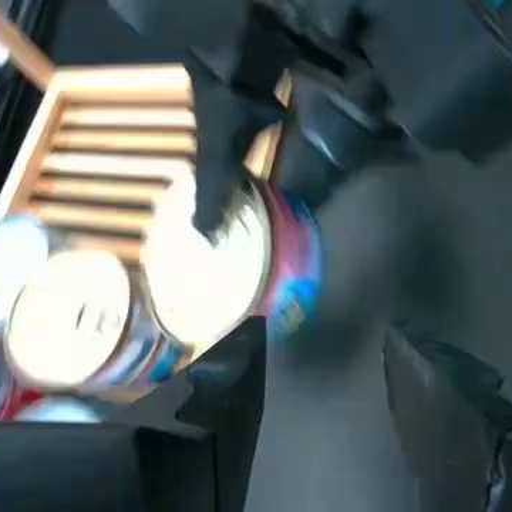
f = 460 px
the lid at pixel (205, 263) side-to-side offset (centimetres; positive means right)	-4.3
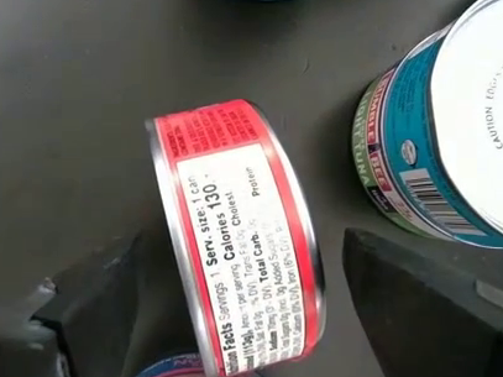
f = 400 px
the white lid at pixel (485, 121) side-to-side offset (centimetres; use signs: + is right)	7.6
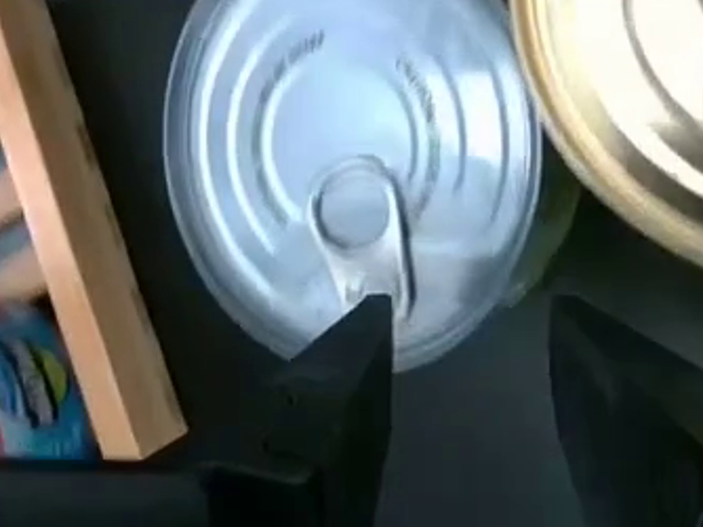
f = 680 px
the white lid at pixel (356, 220) side-to-side offset (centimetres; use signs: + is right)	-2.1
